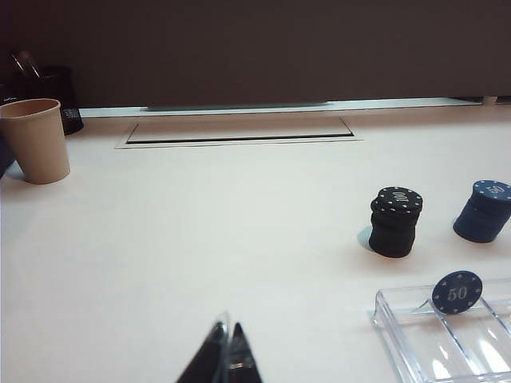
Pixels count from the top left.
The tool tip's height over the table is 14.6 centimeters.
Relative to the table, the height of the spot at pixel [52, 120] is 7.7 centimeters.
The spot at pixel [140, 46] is 12.5 centimeters above the table.
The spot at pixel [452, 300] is 1.7 centimeters above the table.
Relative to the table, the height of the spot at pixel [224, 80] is 6.6 centimeters.
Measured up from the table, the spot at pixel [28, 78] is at 9.2 centimeters.
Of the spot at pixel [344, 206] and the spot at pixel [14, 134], the spot at pixel [14, 134] is higher.
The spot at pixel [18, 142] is 5.9 centimeters above the table.
